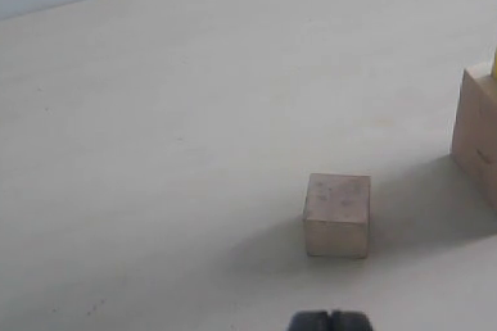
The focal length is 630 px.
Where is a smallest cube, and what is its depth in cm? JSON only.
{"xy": [338, 199], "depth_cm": 39.4}
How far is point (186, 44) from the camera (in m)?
0.57
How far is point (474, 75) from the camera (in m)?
0.41
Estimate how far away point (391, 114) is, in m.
0.50
